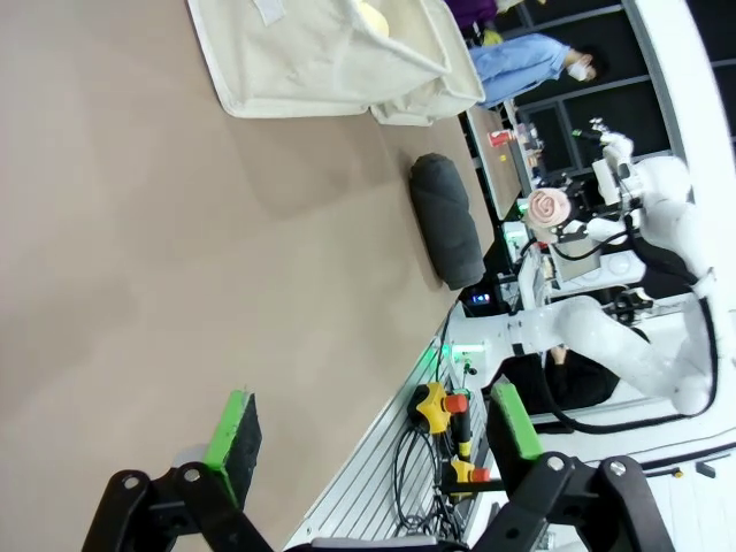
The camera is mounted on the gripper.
What's the distance from my viewpoint to the spot at pixel [62, 104]? Answer: Roughly 0.185 m.
How far is the spot at pixel [62, 104] from the spot at pixel [639, 101]? Answer: It comes to 4.708 m.
Depth of the spot at pixel [721, 191] minus depth of the spot at pixel [386, 188]? Answer: My estimate is 2.379 m.
Measure how far the spot at pixel [721, 191] and the spot at pixel [377, 39] are from each other. Answer: ~4.420 m
Is the spot at pixel [639, 101] at less than 5.3 m from the camera? (Y/N) Answer: Y
Can you estimate how far the spot at pixel [163, 92] is from the spot at pixel [477, 444]? Answer: Close to 1.146 m.
how far away is the spot at pixel [477, 444] from the camera in this shot Answer: I'd estimate 1.111 m.
The spot at pixel [377, 39] is less than 0.4 m from camera, true? (Y/N) Answer: Y
